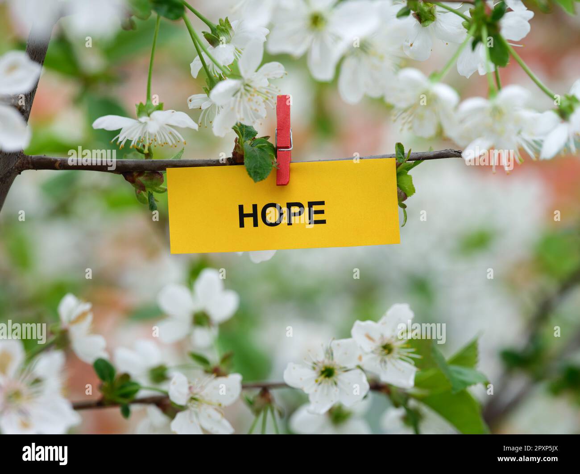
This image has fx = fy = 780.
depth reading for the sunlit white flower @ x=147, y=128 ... 0.223 m
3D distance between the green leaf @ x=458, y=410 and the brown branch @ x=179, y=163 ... 0.126 m
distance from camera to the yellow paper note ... 0.233 m
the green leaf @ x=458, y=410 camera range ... 0.264 m
